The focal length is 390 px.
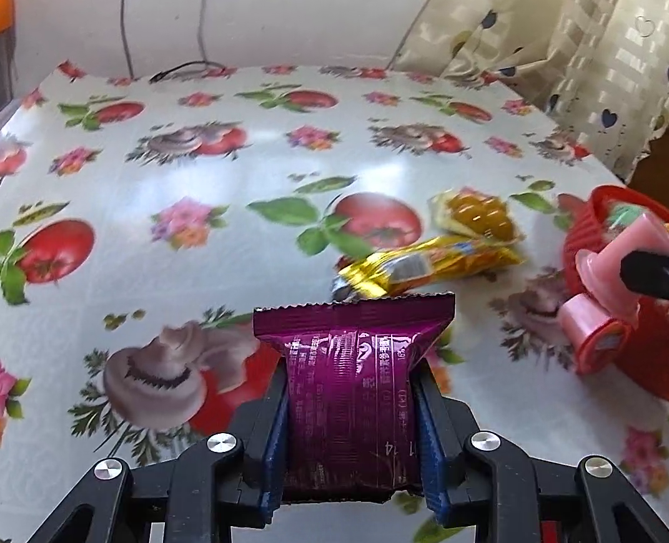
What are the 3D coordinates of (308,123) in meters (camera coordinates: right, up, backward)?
(-0.029, 0.160, -0.395)

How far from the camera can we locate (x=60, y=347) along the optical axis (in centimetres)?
17.4

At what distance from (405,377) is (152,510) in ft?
0.23

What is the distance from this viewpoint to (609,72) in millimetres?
640

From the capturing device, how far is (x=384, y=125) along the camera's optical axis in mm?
417

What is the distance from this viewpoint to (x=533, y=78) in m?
0.56

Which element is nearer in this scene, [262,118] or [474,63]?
[262,118]

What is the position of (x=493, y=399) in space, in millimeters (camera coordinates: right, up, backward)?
(87, -70, -190)

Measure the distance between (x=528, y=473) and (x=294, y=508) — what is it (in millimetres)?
114

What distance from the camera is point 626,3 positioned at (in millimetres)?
498

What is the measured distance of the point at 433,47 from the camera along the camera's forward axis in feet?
1.94

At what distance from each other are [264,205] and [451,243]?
0.14 metres

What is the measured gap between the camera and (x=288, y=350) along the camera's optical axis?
0.11 meters

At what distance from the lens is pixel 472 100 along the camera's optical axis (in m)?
0.56

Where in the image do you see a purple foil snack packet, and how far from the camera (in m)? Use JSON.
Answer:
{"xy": [355, 391], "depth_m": 0.097}

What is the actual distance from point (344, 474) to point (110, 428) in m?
0.13

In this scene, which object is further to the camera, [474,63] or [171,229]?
[474,63]

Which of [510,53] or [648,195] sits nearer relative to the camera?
[510,53]
